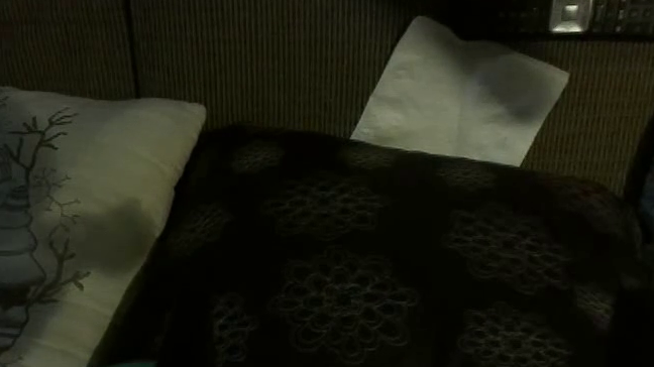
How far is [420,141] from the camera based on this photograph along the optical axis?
2.438ft

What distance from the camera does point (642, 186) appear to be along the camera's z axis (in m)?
0.763

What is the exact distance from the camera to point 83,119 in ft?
2.306

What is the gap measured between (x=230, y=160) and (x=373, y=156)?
0.434ft

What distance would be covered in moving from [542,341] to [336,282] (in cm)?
14.3

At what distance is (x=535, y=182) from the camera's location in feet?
2.240

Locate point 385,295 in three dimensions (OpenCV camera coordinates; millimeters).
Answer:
(40, 79, 518)

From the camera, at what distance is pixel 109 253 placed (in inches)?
24.42

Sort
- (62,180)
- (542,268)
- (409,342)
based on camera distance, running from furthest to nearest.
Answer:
(62,180)
(542,268)
(409,342)

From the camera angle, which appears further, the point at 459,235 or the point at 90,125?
the point at 90,125

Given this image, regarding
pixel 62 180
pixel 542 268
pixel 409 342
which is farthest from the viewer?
pixel 62 180

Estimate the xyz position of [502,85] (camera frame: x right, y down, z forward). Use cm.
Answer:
(16.5, -9.3, 72.6)

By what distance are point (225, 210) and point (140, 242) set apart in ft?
0.289

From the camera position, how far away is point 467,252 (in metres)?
0.566

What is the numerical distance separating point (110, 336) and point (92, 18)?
0.328 metres

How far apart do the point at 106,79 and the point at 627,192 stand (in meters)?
0.539

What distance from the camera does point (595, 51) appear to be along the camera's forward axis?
28.36 inches

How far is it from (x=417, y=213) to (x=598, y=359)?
0.176 meters

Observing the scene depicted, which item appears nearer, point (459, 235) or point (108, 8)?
point (459, 235)

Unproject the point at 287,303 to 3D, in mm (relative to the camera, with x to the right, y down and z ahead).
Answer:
(-28, 84, 512)

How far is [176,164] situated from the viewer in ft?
2.301

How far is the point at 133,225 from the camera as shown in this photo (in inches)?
25.34
